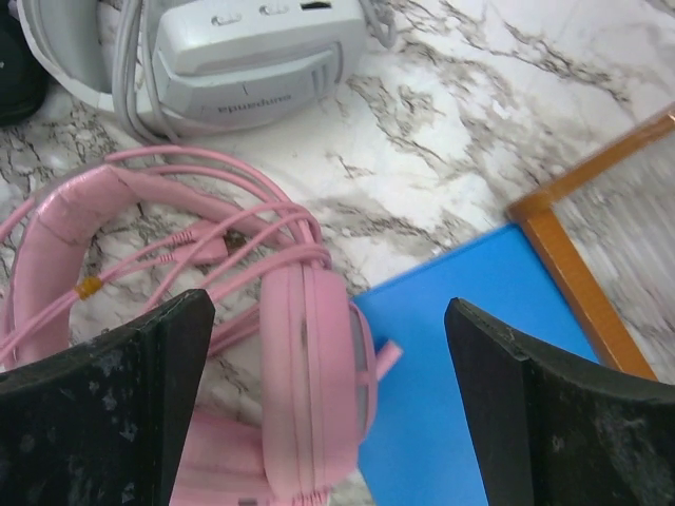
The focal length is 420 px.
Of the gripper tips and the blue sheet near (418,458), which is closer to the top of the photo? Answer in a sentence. The gripper tips are closer to the top edge than the blue sheet near (418,458).
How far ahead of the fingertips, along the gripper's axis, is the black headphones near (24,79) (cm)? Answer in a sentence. The black headphones near (24,79) lies ahead of the gripper tips, along the gripper axis, by 15.3 centimetres.
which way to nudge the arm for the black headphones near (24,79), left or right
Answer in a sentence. Relative to my fingers, the black headphones near (24,79) is on my left.
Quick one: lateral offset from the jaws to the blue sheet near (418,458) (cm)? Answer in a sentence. The side-to-side move that centers the gripper on the blue sheet near (418,458) is 5.3 centimetres to the right.
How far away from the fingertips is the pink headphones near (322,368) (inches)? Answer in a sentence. Measured from the fingertips, the pink headphones near (322,368) is 1.3 inches away.
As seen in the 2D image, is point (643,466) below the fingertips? Yes.
